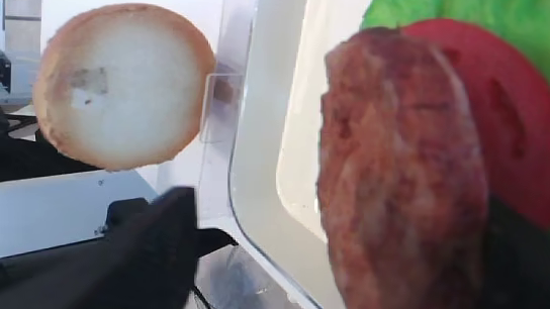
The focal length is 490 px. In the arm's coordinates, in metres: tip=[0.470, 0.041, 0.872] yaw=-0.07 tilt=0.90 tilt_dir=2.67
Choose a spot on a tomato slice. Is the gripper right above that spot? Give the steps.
Tomato slice: pixel (521, 137)
Going straight down, the gripper lands at: (496, 178)
Error right in the image: about 0.026 m
Error up in the image: about 0.019 m
Image right, in the arm's axes = (cos(yaw), sin(yaw)) = (cos(-0.07), sin(-0.07)) = (0.998, -0.070)
Image up, in the arm's axes = (-sin(yaw), cos(yaw)) = (0.070, 0.998)
Move = error right * image right + error up * image up = 0.026 * (0.998, -0.070) + 0.019 * (0.070, 0.998) = (0.027, 0.017) m
New position = tip + move = (0.470, 0.041) + (0.027, 0.017) = (0.497, 0.058) m
Length of the move = sqrt(0.027^2 + 0.017^2) = 0.032 m
Lined up (within 0.02 m)? 0.032 >= 0.02, so no
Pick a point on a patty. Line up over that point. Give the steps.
Patty: pixel (404, 204)
Going straight down, the gripper lands at: (496, 178)
Error right in the image: about 0.027 m (measured in the arm's xy plane; from this camera angle, the point appears left of the landing spot)
Error up in the image: about 0.009 m (measured in the arm's xy plane; from this camera angle, the point appears below the landing spot)
Image right, in the arm's axes = (cos(yaw), sin(yaw)) = (cos(-0.07), sin(-0.07)) = (0.998, -0.070)
Image up, in the arm's axes = (-sin(yaw), cos(yaw)) = (0.070, 0.998)
Move = error right * image right + error up * image up = 0.027 * (0.998, -0.070) + 0.009 * (0.070, 0.998) = (0.028, 0.007) m
New position = tip + move = (0.470, 0.041) + (0.028, 0.007) = (0.498, 0.048) m
Length of the move = sqrt(0.028^2 + 0.007^2) = 0.029 m
Lined up already (within 0.02 m)? 0.029 >= 0.02, so no
